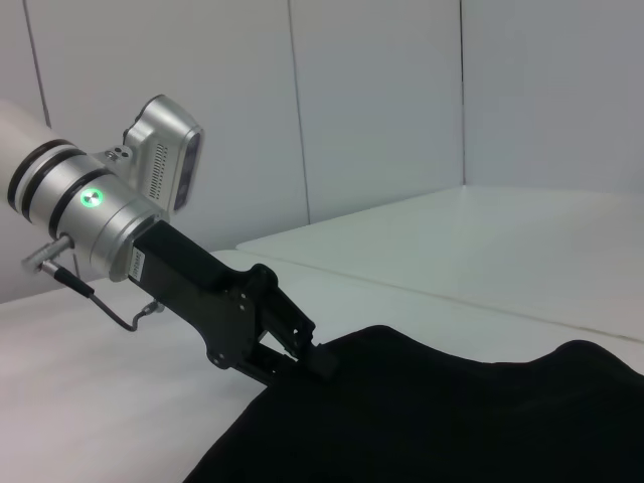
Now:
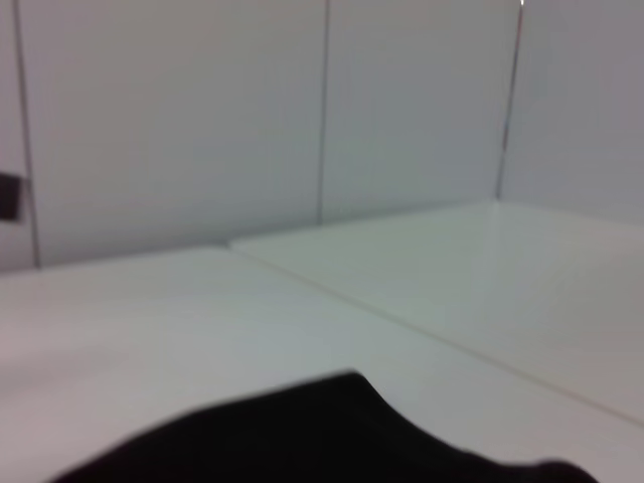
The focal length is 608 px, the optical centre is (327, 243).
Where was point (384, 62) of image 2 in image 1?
[345, 70]
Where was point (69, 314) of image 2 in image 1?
[112, 303]
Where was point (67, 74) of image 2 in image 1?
[81, 112]
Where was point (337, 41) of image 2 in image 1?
[302, 57]
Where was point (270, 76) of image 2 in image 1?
[248, 94]
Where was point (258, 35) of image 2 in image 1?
[234, 60]
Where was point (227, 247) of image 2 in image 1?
[230, 243]
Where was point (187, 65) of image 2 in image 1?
[178, 93]
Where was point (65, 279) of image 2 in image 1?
[100, 281]
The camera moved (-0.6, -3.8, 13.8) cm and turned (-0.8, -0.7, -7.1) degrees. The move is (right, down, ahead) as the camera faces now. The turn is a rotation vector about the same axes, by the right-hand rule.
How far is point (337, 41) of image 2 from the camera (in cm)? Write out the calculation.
Match in image 1: (302, 57)
Lens distortion: small
With the camera's turn undone = (302, 57) rotated by (0.8, 0.7, 7.1) degrees = (333, 47)
Disparity in y = 47 - 41 = 6 px, too small to triangulate
Depth by eye: about 86.9 cm
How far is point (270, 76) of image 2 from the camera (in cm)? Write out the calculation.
Match in image 1: (248, 94)
Lens distortion: small
With the camera's turn undone = (248, 94) rotated by (0.8, 0.7, 7.1) degrees = (275, 77)
Disparity in x = 275 - 270 = 5 px, too small to triangulate
Depth by eye: about 82.4 cm
